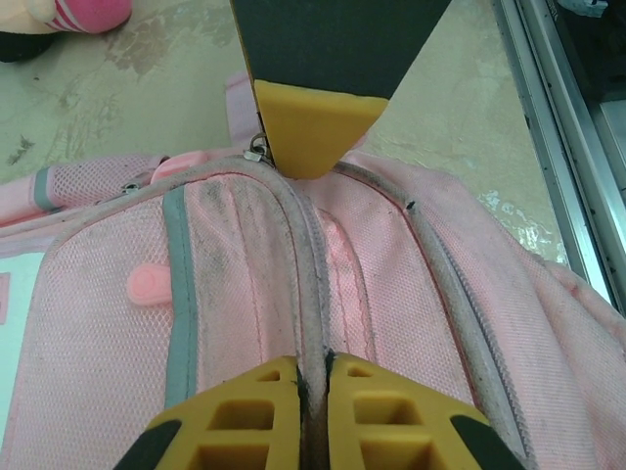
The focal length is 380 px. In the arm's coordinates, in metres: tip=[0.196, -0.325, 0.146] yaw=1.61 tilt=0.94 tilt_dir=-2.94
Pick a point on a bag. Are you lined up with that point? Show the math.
Bag: pixel (222, 268)
Where the gripper would land, going straight down: (363, 401)
Error right in the picture ≈ -0.028 m
Error up in the picture ≈ 0.030 m
Picture right, in the arm's axes = (cos(yaw), sin(yaw)) = (cos(1.61), sin(1.61)) = (-0.039, 0.999)
Picture up, in the arm's axes = (-sin(yaw), cos(yaw)) = (-0.999, -0.039)
Move = error right × picture right + error up × picture up = -0.028 × (-0.039, 0.999) + 0.030 × (-0.999, -0.039) = (-0.029, -0.029) m
Goal = tip + move = (0.196, -0.325) + (-0.029, -0.029) = (0.167, -0.354) m
Length of the move = √((-0.029)² + (-0.029)²) = 0.041 m
Lined up (within 0.02 m)? 0.041 ≥ 0.02, so no
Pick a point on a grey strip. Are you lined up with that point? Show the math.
Grey strip: pixel (183, 342)
Where the gripper would land, going straight down: (363, 401)
Error right in the picture ≈ -0.041 m
Error up in the picture ≈ 0.010 m
Picture right, in the arm's axes = (cos(yaw), sin(yaw)) = (cos(1.61), sin(1.61)) = (-0.039, 0.999)
Picture up, in the arm's axes = (-sin(yaw), cos(yaw)) = (-0.999, -0.039)
Move = error right × picture right + error up × picture up = -0.041 × (-0.039, 0.999) + 0.010 × (-0.999, -0.039) = (-0.008, -0.041) m
Goal = tip + move = (0.196, -0.325) + (-0.008, -0.041) = (0.188, -0.366) m
Length of the move = √((-0.008)² + (-0.041)²) = 0.042 m
Lined up (within 0.02 m)? 0.042 ≥ 0.02, so no
